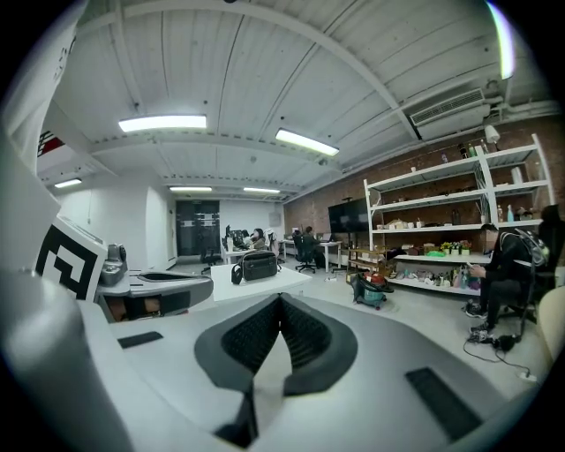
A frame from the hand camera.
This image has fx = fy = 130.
The z-distance from the camera to the spot at pixel (302, 235) is 3.42 metres.
Of the spot at pixel (293, 163) and the spot at pixel (295, 189), the one in front from the camera's view is the spot at pixel (293, 163).
From the spot at pixel (325, 244) to the spot at pixel (302, 235) it is 0.63 metres.
